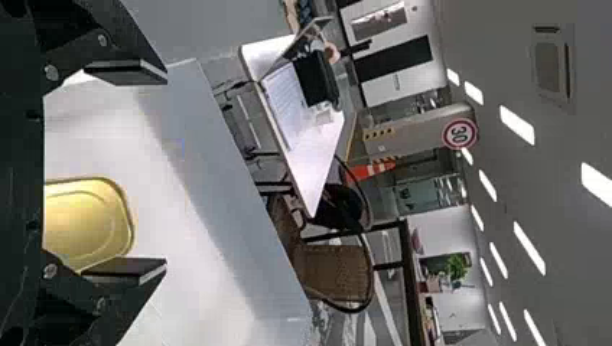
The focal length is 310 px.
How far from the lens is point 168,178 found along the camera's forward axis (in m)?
0.347

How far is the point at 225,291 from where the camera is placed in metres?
0.393

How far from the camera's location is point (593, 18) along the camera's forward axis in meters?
2.544

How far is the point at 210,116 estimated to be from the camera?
0.322m

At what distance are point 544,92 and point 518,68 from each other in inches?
29.66

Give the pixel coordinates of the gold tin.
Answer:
(87, 221)

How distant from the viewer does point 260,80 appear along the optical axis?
928mm

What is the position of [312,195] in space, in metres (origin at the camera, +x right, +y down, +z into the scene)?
(0.022, 0.087, 1.153)

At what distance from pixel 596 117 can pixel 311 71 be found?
2.996 metres

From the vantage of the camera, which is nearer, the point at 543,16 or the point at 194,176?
the point at 194,176

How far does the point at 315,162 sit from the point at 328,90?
0.299 m

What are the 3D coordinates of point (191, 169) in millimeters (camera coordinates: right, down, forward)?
(-132, -3, 359)

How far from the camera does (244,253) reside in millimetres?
397

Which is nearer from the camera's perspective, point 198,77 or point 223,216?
point 198,77

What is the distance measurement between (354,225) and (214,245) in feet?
4.485

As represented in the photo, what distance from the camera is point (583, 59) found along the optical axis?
2.773m

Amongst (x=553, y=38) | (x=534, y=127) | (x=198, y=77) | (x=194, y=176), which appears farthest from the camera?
(x=534, y=127)

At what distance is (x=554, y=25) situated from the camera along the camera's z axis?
3091mm
